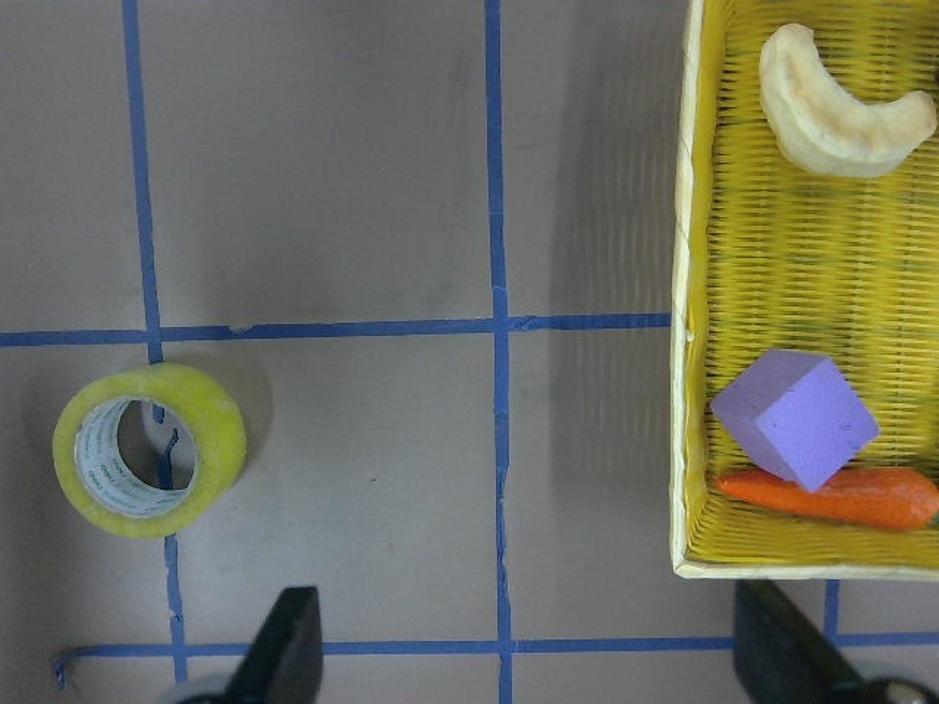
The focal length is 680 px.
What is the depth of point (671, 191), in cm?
46.0
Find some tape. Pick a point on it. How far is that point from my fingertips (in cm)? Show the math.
Where the fingertips would meet: pixel (522, 599), depth ≈ 16.0 cm
Tape: pixel (119, 502), depth ≈ 45.8 cm
Ahead = object depth - fingertip depth = 45.8 - 16.0 = 29.8 cm
Right of the fingertips ≈ -24.9 cm
Down from the fingertips ≈ 4.2 cm
Distance = √(ahead² + right² + down²) = √(29.8² + (-24.9)² + 4.2²) = 39.1 cm
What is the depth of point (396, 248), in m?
0.469
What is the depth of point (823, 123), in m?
0.404
